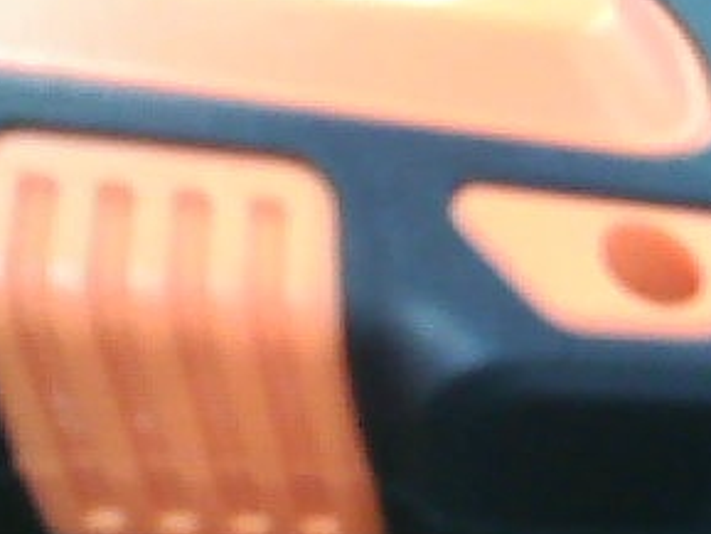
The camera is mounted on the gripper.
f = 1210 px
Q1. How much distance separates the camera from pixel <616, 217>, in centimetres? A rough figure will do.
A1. ~7 centimetres

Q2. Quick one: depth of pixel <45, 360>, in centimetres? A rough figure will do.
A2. ~6 centimetres

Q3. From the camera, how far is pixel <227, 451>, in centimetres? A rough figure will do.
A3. ~7 centimetres

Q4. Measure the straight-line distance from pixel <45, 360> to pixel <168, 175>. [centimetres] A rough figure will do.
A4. ~1 centimetre

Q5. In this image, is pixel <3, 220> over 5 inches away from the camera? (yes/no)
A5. No

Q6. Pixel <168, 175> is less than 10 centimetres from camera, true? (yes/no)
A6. Yes

